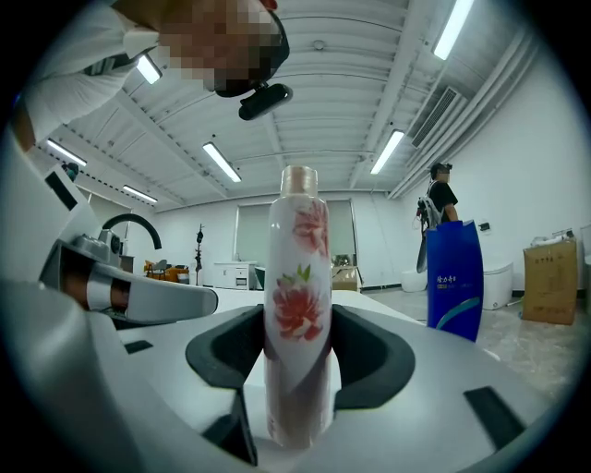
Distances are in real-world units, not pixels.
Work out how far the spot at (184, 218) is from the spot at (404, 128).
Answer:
21.5 feet
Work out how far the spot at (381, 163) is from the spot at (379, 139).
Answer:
1.6 feet
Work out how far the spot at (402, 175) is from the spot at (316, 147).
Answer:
8.2 feet
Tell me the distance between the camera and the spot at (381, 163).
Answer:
7.8 feet
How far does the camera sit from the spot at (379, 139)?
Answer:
6.9 feet
